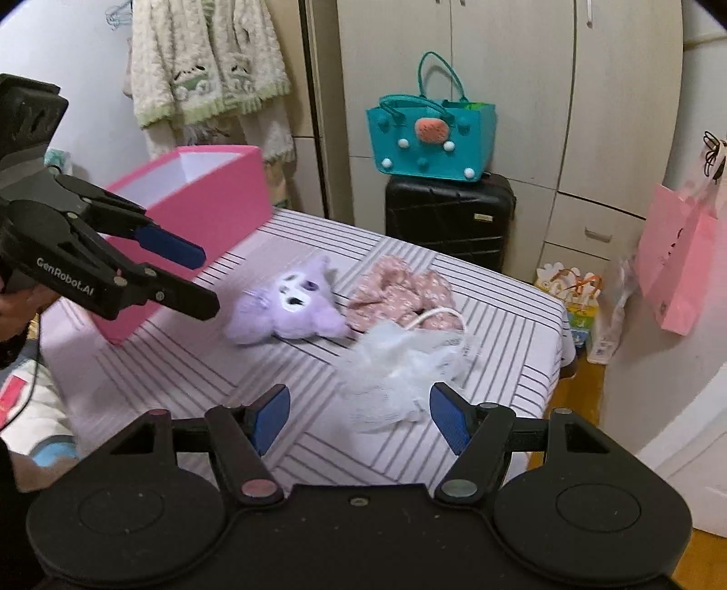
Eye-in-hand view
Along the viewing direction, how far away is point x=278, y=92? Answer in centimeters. 97.3 cm
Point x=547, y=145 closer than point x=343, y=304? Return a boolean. false
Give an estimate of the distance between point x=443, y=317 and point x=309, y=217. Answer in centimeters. 27.5 cm
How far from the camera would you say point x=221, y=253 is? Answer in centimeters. 39.7 cm
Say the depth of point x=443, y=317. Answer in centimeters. 25.6 cm
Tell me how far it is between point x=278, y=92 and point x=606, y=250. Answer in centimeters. 123.5 cm
